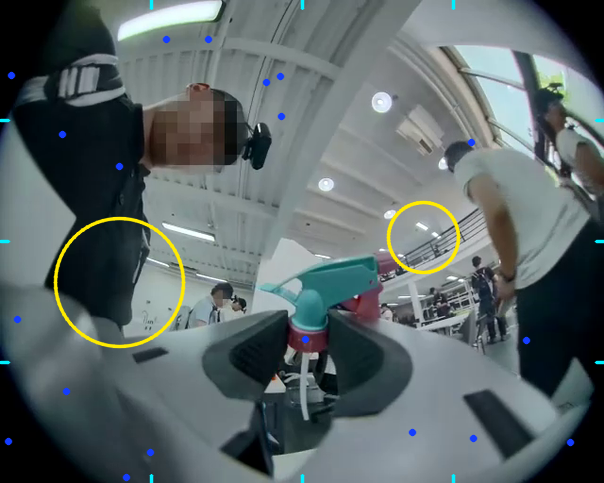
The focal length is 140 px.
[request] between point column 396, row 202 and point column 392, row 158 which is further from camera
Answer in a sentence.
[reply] Point column 396, row 202 is the more distant one.
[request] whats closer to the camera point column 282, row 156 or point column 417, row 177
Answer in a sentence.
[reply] Point column 282, row 156 is in front.
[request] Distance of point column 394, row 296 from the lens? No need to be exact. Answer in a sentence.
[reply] It's 5.8 m away.
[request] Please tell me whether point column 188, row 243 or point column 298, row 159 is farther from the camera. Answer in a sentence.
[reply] That would be point column 188, row 243.
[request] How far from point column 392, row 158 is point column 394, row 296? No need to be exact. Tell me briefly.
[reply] approx 5.9 m
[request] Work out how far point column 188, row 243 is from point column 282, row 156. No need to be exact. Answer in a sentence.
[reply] I'd say 3.7 m.
